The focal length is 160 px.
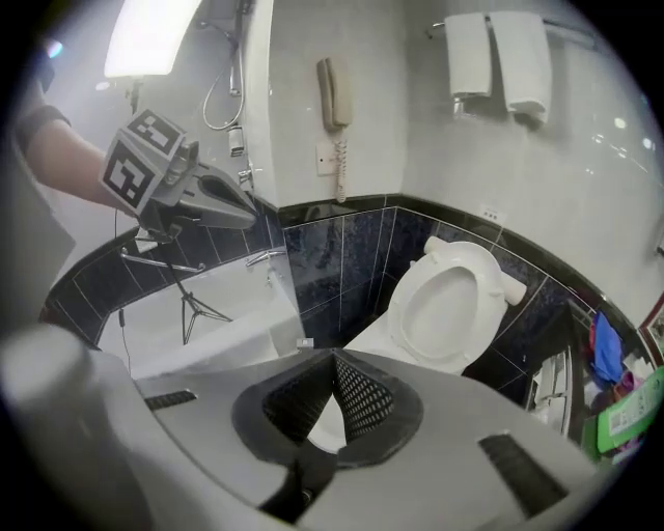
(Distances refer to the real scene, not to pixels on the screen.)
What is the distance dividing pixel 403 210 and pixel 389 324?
0.532m

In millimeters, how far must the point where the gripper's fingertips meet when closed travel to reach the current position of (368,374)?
46

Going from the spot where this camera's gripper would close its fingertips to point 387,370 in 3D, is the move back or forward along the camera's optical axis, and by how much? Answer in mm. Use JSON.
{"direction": "back", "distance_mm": 35}

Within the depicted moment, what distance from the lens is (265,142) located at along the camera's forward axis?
0.344 m

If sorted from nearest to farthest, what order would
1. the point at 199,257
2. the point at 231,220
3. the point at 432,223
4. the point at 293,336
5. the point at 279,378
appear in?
the point at 279,378 → the point at 231,220 → the point at 432,223 → the point at 293,336 → the point at 199,257

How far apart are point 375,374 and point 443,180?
706 millimetres

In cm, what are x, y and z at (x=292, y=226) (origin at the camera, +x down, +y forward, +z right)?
(-13.0, 47.3, -13.2)

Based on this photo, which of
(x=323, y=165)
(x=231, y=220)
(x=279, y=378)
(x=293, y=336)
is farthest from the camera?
(x=293, y=336)

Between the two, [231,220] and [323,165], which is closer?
[231,220]

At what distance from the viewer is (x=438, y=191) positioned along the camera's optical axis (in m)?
0.524

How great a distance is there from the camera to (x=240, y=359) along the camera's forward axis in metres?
0.666

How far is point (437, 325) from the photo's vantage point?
1.522 ft

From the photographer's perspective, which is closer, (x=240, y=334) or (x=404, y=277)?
(x=404, y=277)

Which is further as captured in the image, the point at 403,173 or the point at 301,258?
the point at 403,173

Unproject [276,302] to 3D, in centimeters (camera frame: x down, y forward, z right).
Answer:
(18.9, 81.6, -31.5)

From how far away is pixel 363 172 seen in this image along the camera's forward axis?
517mm

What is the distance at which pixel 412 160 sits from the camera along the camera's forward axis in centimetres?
55.4

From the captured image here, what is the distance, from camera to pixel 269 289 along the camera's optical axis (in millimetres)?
984

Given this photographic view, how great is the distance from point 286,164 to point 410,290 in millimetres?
543

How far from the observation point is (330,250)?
0.616 metres

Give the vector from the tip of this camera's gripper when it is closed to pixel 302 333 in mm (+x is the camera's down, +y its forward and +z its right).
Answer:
(312, 715, -168)

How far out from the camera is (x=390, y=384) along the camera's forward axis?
0.059 meters

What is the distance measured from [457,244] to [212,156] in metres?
1.218

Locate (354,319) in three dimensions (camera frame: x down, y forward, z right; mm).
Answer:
(367, 1063, 143)

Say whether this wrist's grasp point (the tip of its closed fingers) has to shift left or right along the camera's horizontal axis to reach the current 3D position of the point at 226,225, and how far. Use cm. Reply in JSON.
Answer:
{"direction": "left", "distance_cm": 13.4}

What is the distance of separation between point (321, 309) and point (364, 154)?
27.80 inches

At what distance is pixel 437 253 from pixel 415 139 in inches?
19.57
